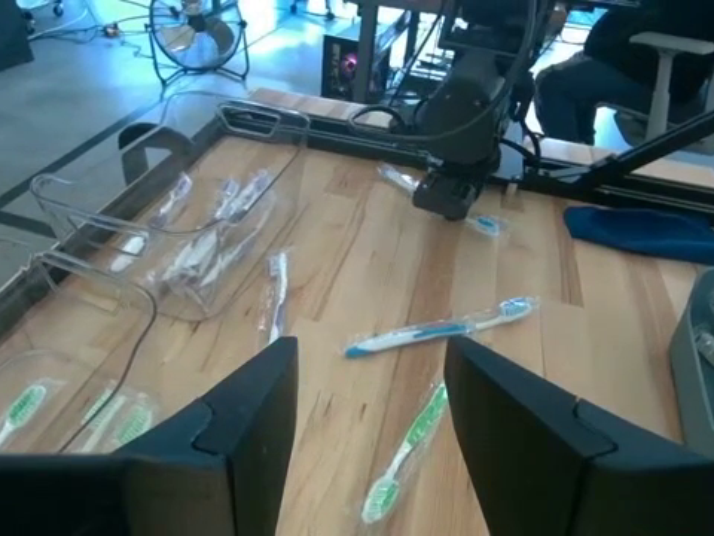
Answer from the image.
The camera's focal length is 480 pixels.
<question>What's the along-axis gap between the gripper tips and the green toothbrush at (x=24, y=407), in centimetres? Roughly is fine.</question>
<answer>Roughly 20 centimetres.</answer>
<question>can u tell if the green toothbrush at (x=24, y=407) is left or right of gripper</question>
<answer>Left, that's it.</answer>
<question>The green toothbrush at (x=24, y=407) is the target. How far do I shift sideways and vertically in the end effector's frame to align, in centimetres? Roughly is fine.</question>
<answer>Move the gripper 24 centimetres to the left and 16 centimetres down.</answer>
